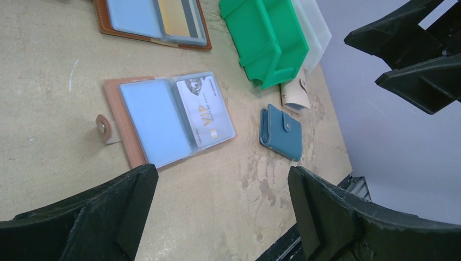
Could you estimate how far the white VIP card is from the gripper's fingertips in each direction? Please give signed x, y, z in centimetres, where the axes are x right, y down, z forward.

(-2.5, -4.3, 15.5)

